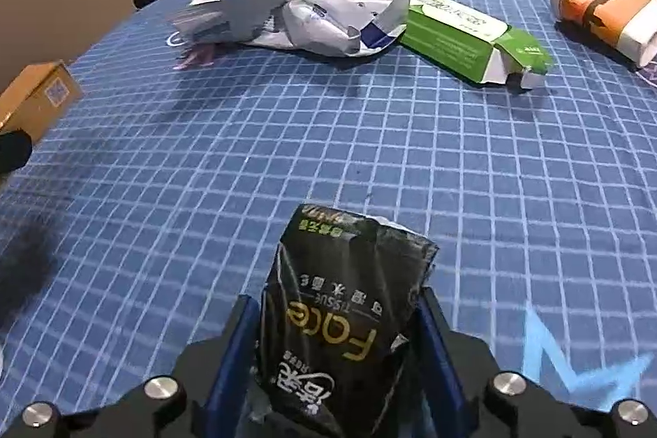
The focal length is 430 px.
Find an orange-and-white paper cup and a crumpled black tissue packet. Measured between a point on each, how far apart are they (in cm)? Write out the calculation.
Orange-and-white paper cup: at (612, 10), depth ~ 21.7 cm
Crumpled black tissue packet: at (340, 335), depth ~ 10.5 cm
Difference in the image plane ~ 24.1 cm
Depth difference = 21.7 - 10.5 = 11.2 cm
Total distance = sqrt(difference in the image plane**2 + depth difference**2) = sqrt(24.1**2 + 11.2**2) = 26.6 cm
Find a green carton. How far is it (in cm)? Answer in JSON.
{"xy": [473, 41], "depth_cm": 21.8}
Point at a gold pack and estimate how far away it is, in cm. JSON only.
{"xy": [33, 104], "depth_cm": 16.1}
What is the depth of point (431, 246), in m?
0.118
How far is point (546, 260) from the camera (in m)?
0.142
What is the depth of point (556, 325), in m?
0.123
